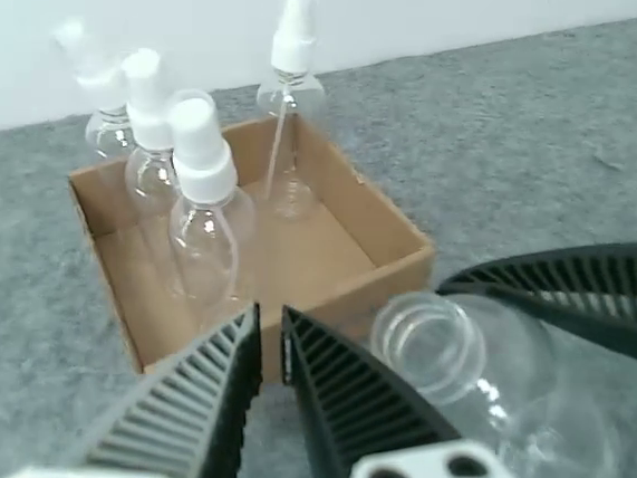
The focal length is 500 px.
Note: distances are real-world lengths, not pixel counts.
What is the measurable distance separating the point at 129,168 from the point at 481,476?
0.240m

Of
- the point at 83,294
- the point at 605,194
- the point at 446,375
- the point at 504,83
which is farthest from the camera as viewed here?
the point at 504,83

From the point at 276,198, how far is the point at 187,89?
7.62 inches

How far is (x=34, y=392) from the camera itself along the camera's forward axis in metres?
0.288

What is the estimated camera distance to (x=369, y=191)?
1.112 ft

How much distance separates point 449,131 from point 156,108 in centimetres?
31.4

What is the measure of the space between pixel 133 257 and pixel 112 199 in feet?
0.143

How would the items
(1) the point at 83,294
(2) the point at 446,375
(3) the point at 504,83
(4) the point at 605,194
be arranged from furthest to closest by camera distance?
(3) the point at 504,83 > (4) the point at 605,194 > (1) the point at 83,294 > (2) the point at 446,375

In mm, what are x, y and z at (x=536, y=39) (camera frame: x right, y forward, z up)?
(269, 624, 246)

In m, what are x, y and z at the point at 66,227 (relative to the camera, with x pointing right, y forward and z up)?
(-0.192, 0.384, 0.009)

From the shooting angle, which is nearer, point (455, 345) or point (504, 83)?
point (455, 345)

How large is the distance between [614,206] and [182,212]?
1.142 feet

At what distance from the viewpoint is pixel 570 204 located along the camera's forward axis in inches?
15.98

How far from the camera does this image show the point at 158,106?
8.92 inches

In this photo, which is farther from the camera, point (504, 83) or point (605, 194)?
point (504, 83)

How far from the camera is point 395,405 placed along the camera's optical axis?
92 mm

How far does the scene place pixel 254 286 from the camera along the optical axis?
0.336 m

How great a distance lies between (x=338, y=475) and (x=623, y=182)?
1.456ft

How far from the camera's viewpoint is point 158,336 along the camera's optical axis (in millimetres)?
313

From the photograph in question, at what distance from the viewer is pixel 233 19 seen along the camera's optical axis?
0.478 metres

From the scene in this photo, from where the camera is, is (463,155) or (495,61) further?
(495,61)

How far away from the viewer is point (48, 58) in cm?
45.4

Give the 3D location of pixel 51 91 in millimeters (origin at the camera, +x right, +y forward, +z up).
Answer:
(-251, 474, 139)
